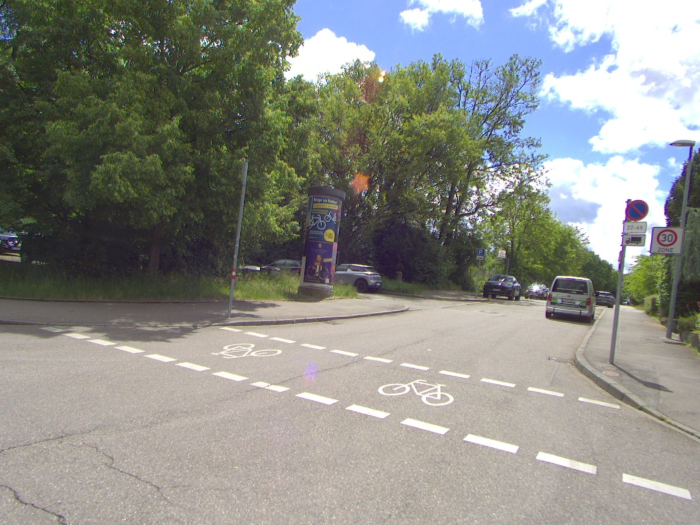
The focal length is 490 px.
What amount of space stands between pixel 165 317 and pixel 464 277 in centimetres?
3777

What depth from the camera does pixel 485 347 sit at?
11.6 meters

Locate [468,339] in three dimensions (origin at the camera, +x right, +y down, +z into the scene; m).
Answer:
(3.00, 1.90, 12.78)

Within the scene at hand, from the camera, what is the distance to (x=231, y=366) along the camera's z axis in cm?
738

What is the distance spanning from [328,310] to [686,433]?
1053 cm

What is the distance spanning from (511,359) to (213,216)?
8267mm

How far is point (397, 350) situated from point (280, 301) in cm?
704

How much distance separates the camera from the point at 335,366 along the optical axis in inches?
320

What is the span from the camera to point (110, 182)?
1072 cm

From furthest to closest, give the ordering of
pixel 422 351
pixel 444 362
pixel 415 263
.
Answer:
pixel 415 263 → pixel 422 351 → pixel 444 362

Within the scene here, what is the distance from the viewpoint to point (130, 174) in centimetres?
1090

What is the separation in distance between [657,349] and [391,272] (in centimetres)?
2373

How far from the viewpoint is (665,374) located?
30.9 ft

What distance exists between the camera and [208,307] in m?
13.6

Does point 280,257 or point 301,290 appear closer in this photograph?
point 301,290

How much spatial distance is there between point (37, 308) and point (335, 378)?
7.89 m

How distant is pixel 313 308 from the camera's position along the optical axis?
617 inches

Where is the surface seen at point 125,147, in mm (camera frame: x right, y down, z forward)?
(-5957, -2943, 12872)

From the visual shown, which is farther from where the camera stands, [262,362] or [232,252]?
[232,252]

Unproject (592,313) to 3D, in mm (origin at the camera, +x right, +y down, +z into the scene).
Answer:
(9799, 2040, 20743)

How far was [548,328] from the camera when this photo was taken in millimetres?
17463

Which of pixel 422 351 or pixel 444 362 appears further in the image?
pixel 422 351

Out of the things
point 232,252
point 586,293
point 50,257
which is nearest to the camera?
point 50,257
